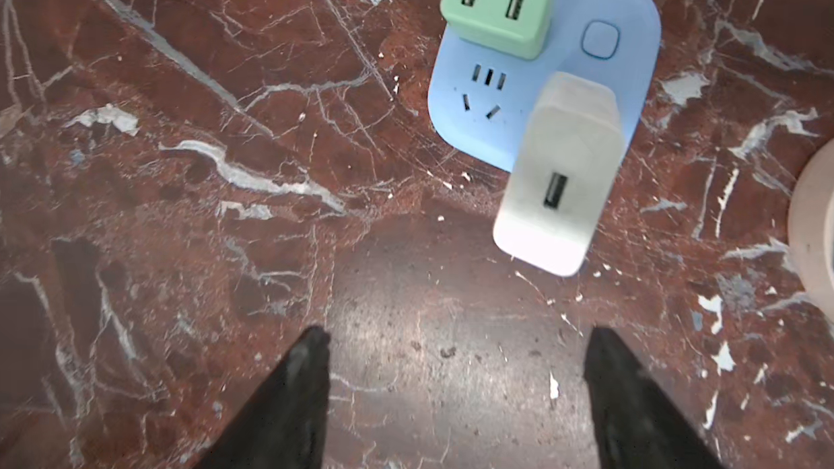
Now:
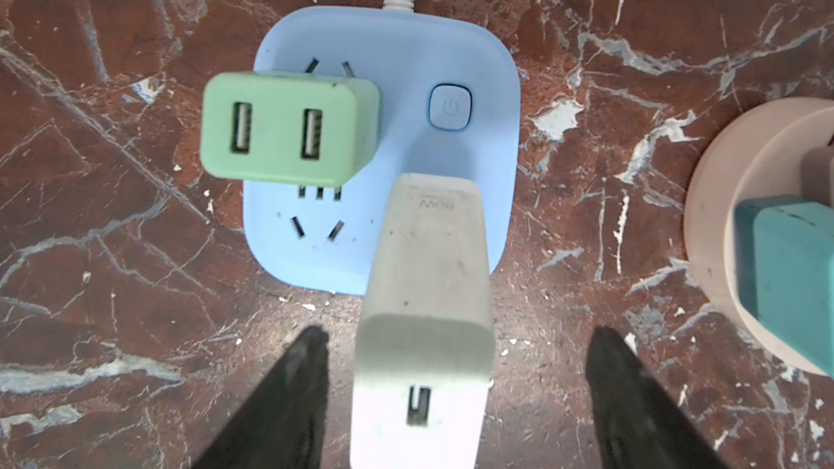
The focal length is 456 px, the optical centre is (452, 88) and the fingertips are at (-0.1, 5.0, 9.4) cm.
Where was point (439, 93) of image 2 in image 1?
[594, 26]
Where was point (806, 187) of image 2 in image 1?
out of view
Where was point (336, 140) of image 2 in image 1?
[529, 10]
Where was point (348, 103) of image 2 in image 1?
out of view
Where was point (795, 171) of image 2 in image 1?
out of view
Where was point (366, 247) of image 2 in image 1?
[513, 129]
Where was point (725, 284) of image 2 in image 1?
[822, 257]
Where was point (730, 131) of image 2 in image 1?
out of view
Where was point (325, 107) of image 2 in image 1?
out of view
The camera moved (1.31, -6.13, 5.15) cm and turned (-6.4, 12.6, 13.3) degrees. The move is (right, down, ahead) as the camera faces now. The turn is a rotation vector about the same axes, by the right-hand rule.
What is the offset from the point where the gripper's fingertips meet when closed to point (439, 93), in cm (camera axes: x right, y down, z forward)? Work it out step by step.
In image 1: (594, 26)
Lens distortion: small
With the camera's turn undone = (594, 26) rotated by (6.4, -12.6, -13.3) degrees = (469, -43)
Parallax in y = -43 - 93 = -136 px
Pixels from centre = -43 - 88 = -131 px
Depth = (focal length · move down - pixels from centre · move ahead) / parallax = (456 · (-6.13) - (-131) · 5.15) / (-136) = (-2795.28 - (-674.65)) / (-136) = -2120.63 / (-136) = 15.6 cm
Right of the camera = (x - centre x) · depth / focal length = (439 - 452) · 15.6 / 456 = -0.4 cm
Down from the camera = (y - centre y) · depth / focal length = (93 - 88) · 15.6 / 456 = 0.2 cm
From the fingertips = (right, down, depth) - fingertips = (-0.4, 0.2, 15.6) - (-0.1, 5.0, 9.4) = (-0.3, -4.8, 6.2) cm
Would closing now pinch that exact spot? no
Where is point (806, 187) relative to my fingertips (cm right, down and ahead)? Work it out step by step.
In image 1: out of view, so can't triangulate
Depth ≈ 16.9 cm
Right of the camera ≈ 13.2 cm
Down from the camera ≈ 3.4 cm
From the fingertips = (right, down, depth) - fingertips = (13.2, 3.4, 16.9) - (-0.1, 5.0, 9.4) = (13.3, -1.6, 7.5) cm
Would closing now pinch that exact spot? no
